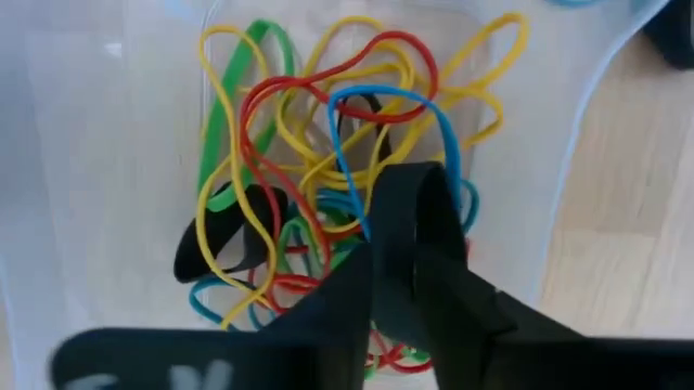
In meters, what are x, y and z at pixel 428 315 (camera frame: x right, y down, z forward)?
(0.020, 0.029, 0.087)

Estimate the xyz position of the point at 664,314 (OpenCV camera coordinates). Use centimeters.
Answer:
(13.7, 5.1, 15.2)

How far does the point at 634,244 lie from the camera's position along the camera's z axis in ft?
0.480

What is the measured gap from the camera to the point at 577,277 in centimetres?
15.2

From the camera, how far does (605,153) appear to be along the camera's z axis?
139 millimetres

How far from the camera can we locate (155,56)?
0.146 m

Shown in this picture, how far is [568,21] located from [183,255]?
173 millimetres

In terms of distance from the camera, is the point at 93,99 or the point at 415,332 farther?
the point at 93,99

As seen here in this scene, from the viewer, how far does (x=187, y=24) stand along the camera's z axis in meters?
0.142

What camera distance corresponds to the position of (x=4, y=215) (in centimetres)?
17.1

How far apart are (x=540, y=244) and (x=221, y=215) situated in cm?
13.2

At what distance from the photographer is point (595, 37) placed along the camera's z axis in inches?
5.10

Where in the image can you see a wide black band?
(411,206)

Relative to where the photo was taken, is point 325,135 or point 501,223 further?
point 501,223

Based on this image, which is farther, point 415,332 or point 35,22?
point 35,22

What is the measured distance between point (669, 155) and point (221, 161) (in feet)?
0.584

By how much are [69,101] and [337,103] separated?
0.127m

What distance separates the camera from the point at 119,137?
6.16 inches
